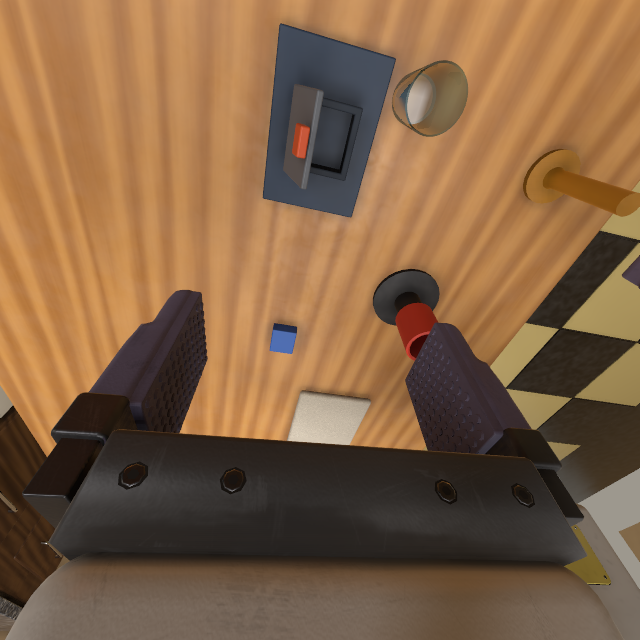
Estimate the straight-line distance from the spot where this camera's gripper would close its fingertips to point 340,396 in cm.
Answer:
57.9

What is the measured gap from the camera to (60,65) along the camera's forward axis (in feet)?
1.094

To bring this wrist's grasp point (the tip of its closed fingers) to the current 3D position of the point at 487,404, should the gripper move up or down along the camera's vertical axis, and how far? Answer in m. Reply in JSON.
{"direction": "down", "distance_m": 0.017}

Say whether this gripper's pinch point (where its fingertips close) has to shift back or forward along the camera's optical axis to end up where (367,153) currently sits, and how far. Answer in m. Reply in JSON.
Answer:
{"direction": "forward", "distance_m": 0.252}

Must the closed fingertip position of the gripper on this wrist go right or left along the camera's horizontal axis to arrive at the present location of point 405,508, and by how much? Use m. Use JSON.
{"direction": "right", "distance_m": 0.018}

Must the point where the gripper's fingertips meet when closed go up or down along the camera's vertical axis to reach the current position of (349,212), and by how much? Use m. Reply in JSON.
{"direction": "up", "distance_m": 0.165}

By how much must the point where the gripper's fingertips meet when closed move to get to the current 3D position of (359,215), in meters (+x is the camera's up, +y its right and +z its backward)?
(0.165, 0.060, -0.310)

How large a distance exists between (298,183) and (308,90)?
0.083 meters

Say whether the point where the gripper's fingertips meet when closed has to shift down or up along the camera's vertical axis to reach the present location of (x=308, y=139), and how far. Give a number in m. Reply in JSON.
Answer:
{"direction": "up", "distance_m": 0.189}

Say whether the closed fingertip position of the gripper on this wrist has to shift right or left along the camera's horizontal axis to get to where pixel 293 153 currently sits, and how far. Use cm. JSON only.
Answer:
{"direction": "left", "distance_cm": 2.6}

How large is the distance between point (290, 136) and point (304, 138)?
6.4 cm

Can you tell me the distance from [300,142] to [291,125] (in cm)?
6.6

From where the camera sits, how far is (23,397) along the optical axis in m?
0.680

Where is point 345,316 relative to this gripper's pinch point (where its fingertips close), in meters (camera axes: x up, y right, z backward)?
(0.016, 0.049, -0.423)

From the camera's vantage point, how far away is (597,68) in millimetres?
343

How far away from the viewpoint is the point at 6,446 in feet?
4.485

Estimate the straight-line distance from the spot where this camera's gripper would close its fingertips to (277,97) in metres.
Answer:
0.348

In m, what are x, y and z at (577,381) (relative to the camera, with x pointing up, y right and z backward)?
(-0.386, 1.617, -1.862)

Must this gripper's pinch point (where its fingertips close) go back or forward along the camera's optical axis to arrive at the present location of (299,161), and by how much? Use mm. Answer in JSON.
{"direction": "forward", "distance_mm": 189}

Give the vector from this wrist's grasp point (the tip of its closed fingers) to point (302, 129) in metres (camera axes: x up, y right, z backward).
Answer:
(0.192, -0.015, -0.153)
